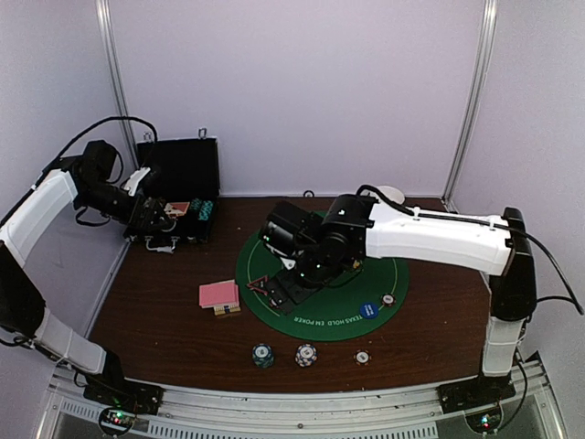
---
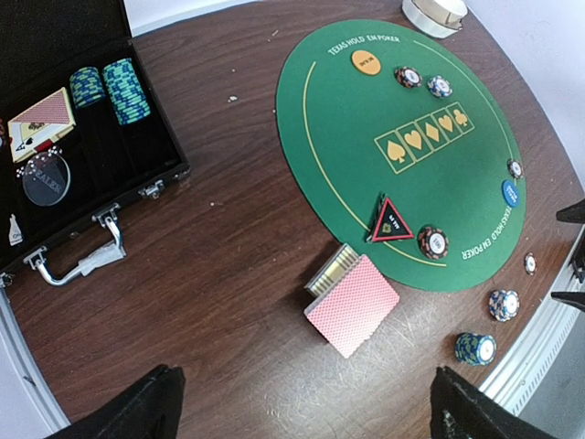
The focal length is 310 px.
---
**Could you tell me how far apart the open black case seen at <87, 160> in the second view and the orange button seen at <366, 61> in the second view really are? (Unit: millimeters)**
around 413 mm

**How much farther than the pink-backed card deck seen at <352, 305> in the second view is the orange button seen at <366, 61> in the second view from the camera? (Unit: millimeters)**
around 122 mm

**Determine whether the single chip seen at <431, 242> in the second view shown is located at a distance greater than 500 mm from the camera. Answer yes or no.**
no

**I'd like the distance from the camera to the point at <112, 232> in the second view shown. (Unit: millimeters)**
around 270 mm

